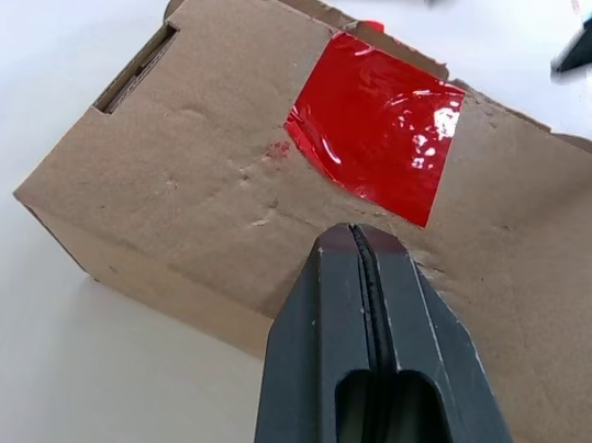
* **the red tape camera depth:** 122 millimeters.
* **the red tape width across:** 45 millimeters.
